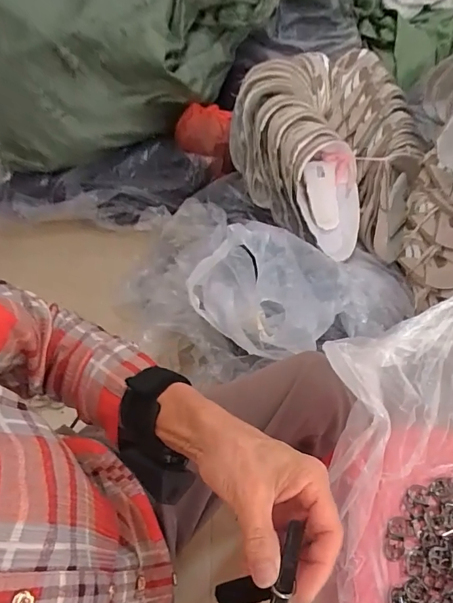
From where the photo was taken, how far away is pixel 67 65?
4.867 ft

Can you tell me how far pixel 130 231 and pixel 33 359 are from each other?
0.966 meters

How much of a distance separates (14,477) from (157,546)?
21.8 cm

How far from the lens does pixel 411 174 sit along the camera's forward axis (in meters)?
1.011

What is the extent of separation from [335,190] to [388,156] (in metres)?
0.132

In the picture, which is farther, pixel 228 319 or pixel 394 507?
pixel 228 319

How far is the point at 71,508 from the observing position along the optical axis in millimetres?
231

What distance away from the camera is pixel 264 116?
0.991 metres

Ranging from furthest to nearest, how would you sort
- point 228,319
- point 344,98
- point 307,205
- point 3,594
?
point 344,98 → point 307,205 → point 228,319 → point 3,594

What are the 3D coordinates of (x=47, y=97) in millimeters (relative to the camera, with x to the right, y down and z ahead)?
(-496, -526, 1509)

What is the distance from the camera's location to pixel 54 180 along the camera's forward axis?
1385 mm

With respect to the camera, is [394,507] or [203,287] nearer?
[394,507]

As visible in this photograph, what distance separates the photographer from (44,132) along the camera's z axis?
1.554m

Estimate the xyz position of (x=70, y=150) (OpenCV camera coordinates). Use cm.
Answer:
(-44.6, -39.0, 149.8)

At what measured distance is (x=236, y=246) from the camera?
821mm

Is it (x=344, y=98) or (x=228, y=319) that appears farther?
(x=344, y=98)

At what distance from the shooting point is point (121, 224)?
4.249ft

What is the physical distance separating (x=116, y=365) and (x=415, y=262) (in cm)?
75.1

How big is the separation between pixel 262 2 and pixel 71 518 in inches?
62.59

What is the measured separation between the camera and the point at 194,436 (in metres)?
0.278

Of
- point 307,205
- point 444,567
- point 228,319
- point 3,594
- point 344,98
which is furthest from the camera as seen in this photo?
point 344,98

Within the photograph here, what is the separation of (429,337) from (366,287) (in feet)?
1.908

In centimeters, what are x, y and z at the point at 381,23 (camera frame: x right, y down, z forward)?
(50.8, -79.7, 155.9)
